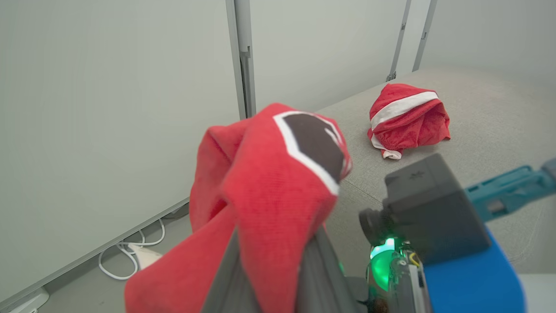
Estimate the real-world distance between point 547,99 and point 184,180. Answer in a sentence. -> The Euclidean distance from point 547,99 to point 184,180 measures 48.4 in.
closer to camera: point 144,229 or point 77,222? Answer in a sentence. -> Comparing point 144,229 and point 77,222, the smaller distance from the camera belongs to point 77,222.
Distance of point 544,97 from the lens? Answer in a sentence. -> The camera depth at point 544,97 is 28.5 in.
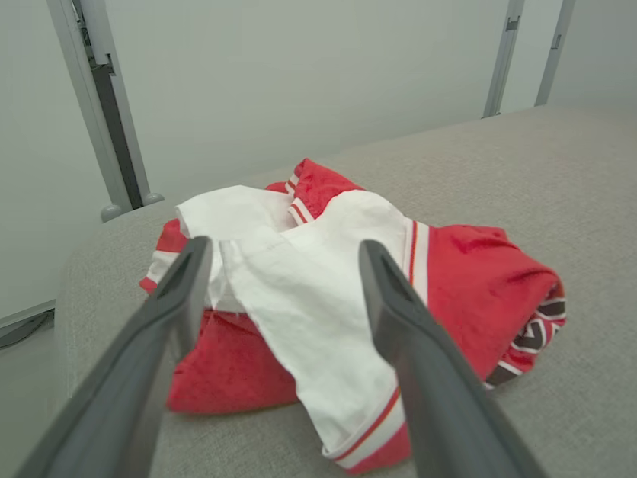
Estimate the real-world distance between point 241,462 and point 536,221. Answer in a sentence. -> The Euclidean distance from point 241,462 to point 536,221 measures 13.7 in.
closer to camera: point 597,215 or point 68,188? Answer in a sentence. -> Comparing point 597,215 and point 68,188, the smaller distance from the camera belongs to point 597,215.
Distance of point 241,462 from the lens? Answer in a sentence. -> The camera depth at point 241,462 is 7.9 in.
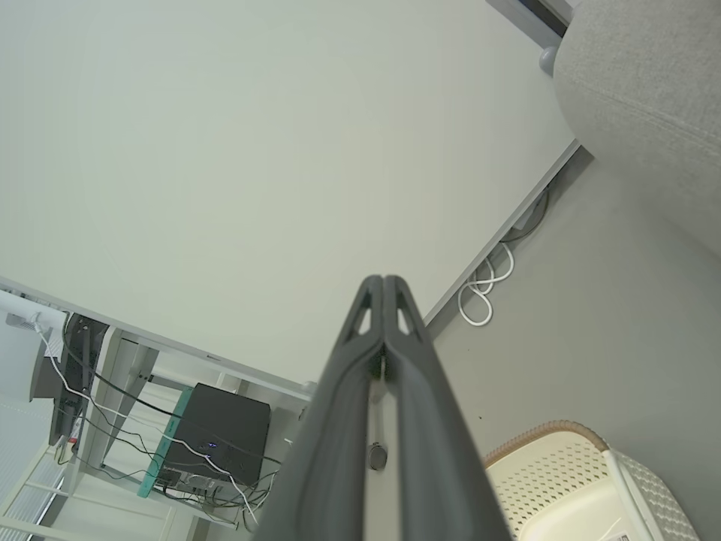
Estimate the real-world distance between point 10,187 and point 63,234. Answer in a sentence. -> The Euclidean distance from point 10,187 to point 63,234 measures 4.9 in.
Distance of point 481,282 from the lens? Answer in a sentence. -> The camera depth at point 481,282 is 35.3 in.
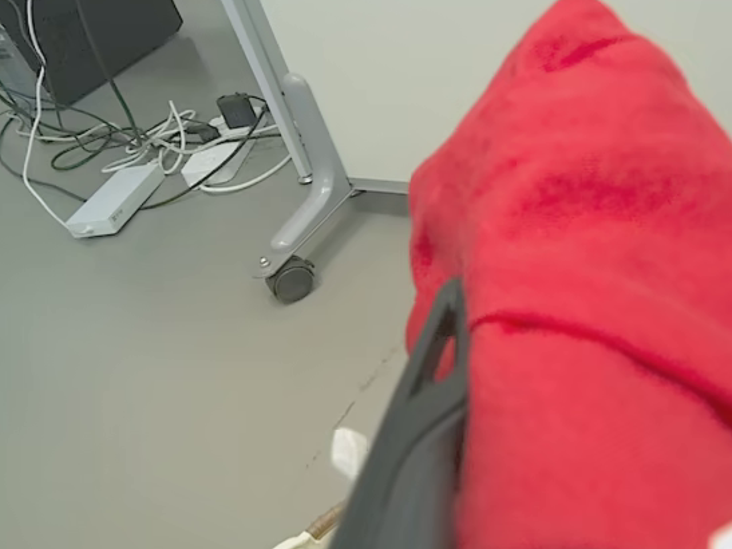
Estimate the real-world distance between point 577,305 and point 129,508. Answer in a sentence. -> The Euclidean distance from point 577,305 to point 129,508 measures 30.6 in.
Distance of point 157,327 from the lens? Answer in a sentence. -> The camera depth at point 157,327 is 39.3 in.
